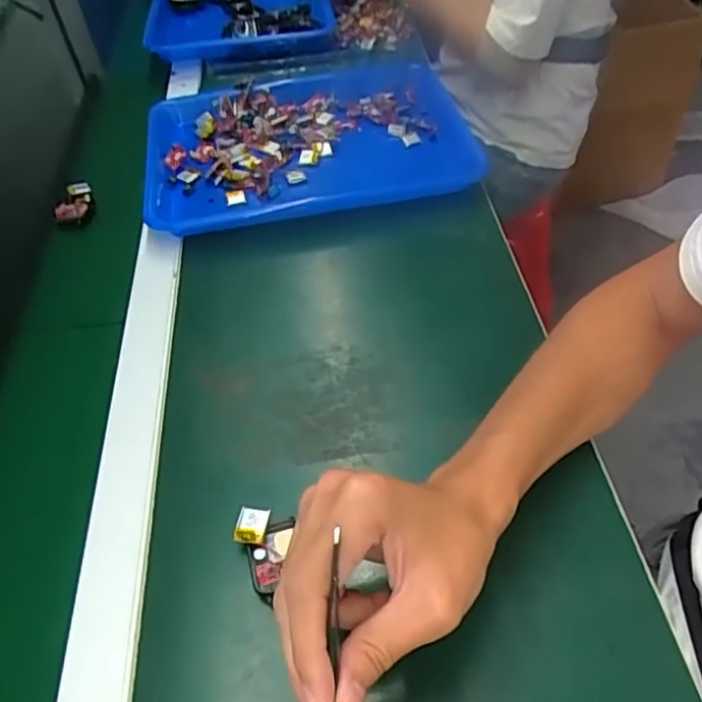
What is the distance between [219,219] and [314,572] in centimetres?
39.6

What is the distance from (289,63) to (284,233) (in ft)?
1.083

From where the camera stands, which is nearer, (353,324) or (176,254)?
(353,324)

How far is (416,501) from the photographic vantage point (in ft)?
0.939

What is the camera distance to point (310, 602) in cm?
24.9

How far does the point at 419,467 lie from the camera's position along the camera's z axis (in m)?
0.425

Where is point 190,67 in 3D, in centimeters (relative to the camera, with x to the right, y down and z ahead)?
(-20.8, -36.8, 80.6)

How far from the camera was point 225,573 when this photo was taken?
384 millimetres

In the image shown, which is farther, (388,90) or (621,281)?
(388,90)

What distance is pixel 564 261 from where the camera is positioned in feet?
5.600

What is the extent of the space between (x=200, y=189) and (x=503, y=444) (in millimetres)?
441

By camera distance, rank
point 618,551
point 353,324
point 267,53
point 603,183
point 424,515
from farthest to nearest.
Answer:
1. point 603,183
2. point 267,53
3. point 353,324
4. point 618,551
5. point 424,515

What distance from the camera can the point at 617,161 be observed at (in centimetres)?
144.2

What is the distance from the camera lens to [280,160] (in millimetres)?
660

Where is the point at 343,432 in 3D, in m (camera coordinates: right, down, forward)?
(-0.005, 0.058, 0.440)

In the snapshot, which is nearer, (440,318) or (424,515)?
(424,515)

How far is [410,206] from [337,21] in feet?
1.263

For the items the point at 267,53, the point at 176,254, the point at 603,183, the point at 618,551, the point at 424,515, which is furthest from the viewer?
the point at 603,183

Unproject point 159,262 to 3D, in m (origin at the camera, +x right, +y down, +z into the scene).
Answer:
(-0.180, -0.083, 0.582)

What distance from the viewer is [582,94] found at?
0.950 meters

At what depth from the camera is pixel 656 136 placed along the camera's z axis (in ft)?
4.904

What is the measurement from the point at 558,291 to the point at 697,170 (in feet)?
1.638

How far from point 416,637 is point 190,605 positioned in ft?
0.547
